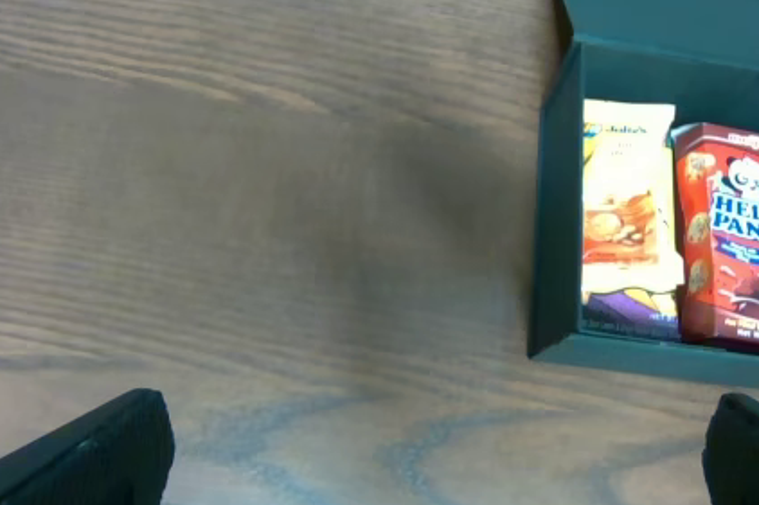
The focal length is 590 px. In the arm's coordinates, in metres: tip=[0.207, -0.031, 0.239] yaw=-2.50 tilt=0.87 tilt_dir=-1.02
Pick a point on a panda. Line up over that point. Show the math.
Panda: at (747, 180)
Going straight down, the gripper lands at: (379, 456)
Offset right in the image ≈ 0.218 m
Offset up in the image ≈ 0.159 m
Image right, in the arm's axes = (cos(yaw), sin(yaw)) = (cos(-2.50), sin(-2.50)) = (-0.801, -0.598)
Image up, in the arm's axes = (-sin(yaw), cos(yaw)) = (0.598, -0.801)
Move = offset right × image right + offset up × image up = 0.218 × (-0.801, -0.598) + 0.159 × (0.598, -0.801) = (-0.080, -0.258) m
Target = tip + move = (0.207, -0.031) + (-0.080, -0.258) = (0.127, -0.289) m
Length of the move = √((-0.080)² + (-0.258)²) = 0.270 m
Lined up before the move (within 0.02 m)? 0.270 ≥ 0.02, so no
